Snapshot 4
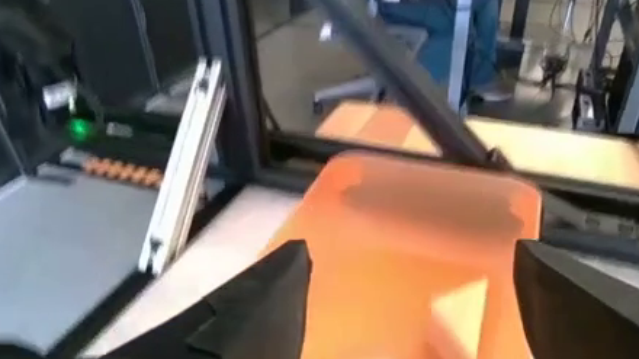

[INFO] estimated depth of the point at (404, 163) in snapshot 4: 11 in.
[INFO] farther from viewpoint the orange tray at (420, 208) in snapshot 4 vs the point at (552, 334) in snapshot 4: The orange tray at (420, 208) in snapshot 4.
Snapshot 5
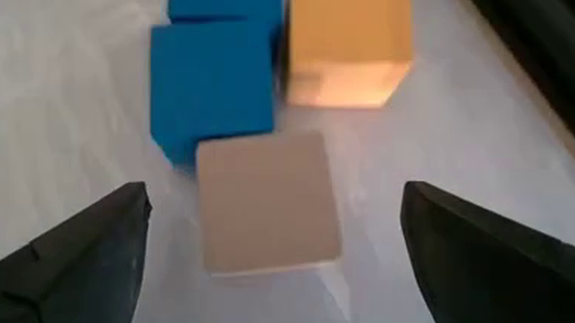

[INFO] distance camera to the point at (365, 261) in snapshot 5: 5 in.
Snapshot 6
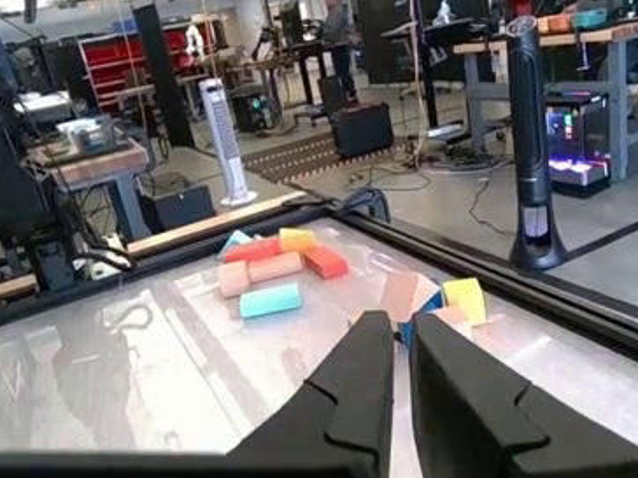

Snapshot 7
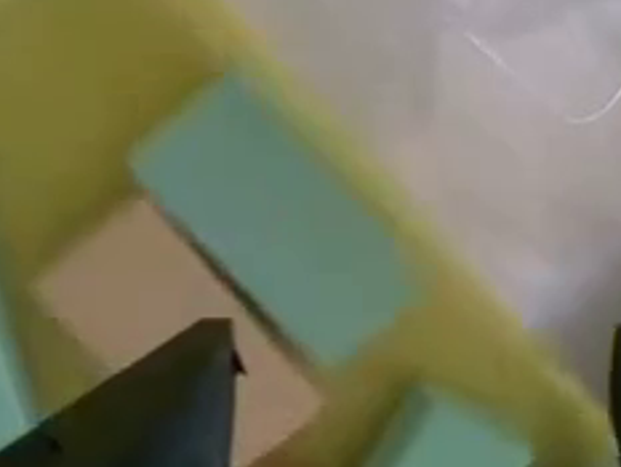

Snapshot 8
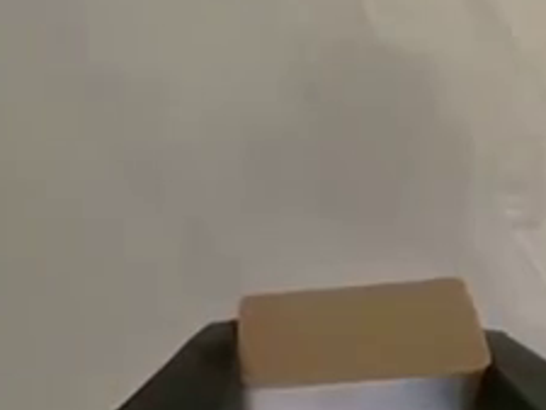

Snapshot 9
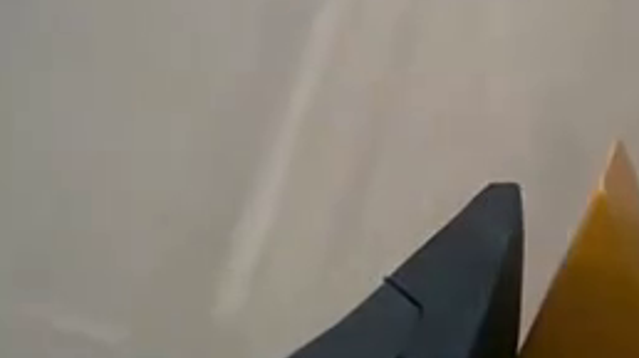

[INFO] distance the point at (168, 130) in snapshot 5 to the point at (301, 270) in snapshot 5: 2 in.
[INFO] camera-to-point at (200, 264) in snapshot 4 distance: 12 in.
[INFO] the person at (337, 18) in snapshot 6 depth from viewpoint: 181 in.
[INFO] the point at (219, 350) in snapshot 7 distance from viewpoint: 4 in.
